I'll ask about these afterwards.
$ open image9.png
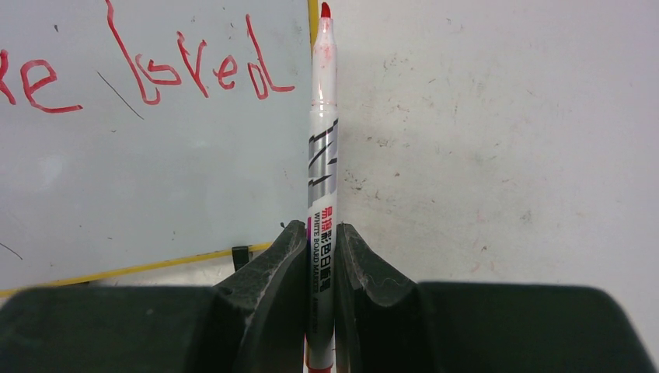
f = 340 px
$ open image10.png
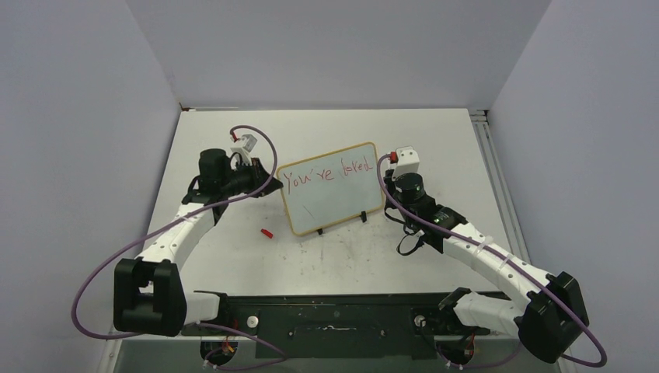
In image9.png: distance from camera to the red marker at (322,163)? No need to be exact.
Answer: 11 centimeters.
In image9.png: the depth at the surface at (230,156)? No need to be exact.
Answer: 23 centimeters.
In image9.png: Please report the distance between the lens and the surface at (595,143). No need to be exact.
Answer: 35 centimeters.
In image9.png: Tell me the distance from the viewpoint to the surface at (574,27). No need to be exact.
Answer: 39 centimeters.
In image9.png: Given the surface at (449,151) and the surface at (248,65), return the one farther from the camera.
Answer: The surface at (449,151).
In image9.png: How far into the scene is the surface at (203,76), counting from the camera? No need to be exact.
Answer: 19 centimeters.
